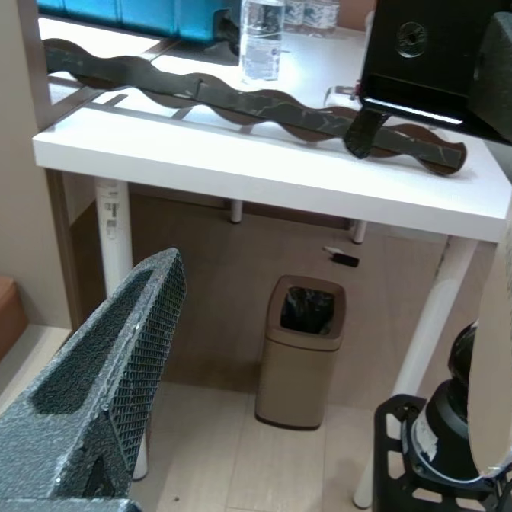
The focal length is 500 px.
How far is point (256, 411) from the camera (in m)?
1.15
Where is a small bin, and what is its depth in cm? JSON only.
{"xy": [308, 302], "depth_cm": 114.8}
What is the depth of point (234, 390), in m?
1.20
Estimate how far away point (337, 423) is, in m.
1.20
